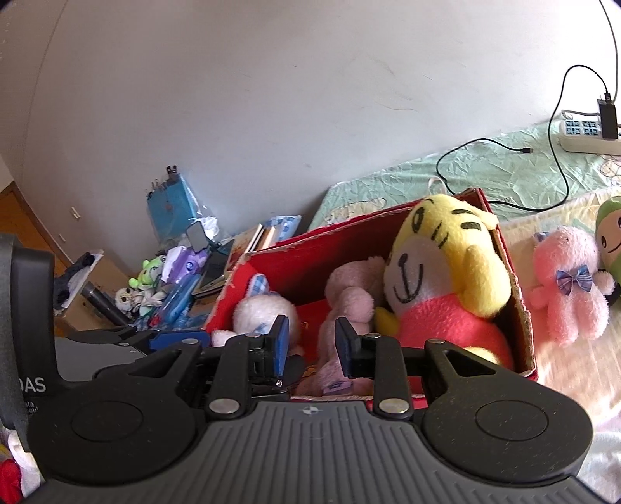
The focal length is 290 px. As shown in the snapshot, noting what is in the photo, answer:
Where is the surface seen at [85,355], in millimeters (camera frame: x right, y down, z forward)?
(-130, 59, 119)

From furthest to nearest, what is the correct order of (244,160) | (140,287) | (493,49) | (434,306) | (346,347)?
(140,287) > (244,160) > (493,49) > (434,306) > (346,347)

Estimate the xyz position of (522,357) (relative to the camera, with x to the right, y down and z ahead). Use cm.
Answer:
(11.4, 5.7, 11.8)

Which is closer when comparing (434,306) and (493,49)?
(434,306)

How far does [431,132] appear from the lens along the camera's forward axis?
0.58 metres

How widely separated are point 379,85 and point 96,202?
52.51 inches

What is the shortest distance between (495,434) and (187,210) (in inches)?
36.55

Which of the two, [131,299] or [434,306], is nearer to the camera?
[434,306]

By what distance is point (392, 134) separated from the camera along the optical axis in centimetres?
61.2

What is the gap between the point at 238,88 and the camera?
62.7 cm

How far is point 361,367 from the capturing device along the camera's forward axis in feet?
0.31

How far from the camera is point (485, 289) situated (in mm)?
143

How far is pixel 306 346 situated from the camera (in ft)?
1.00

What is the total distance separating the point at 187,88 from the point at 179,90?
3.3 centimetres

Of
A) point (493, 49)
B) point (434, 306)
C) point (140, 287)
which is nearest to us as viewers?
point (434, 306)

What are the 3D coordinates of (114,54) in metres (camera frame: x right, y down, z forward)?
(-0.635, -0.634, 0.594)

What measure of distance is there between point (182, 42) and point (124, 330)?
74.5 centimetres

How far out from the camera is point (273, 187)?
80.5 centimetres

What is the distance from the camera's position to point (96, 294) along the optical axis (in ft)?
2.48

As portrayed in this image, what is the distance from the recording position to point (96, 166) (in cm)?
94.9

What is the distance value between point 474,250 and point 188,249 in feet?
2.67

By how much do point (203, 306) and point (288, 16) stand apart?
679 mm

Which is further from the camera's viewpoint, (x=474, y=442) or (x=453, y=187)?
(x=453, y=187)
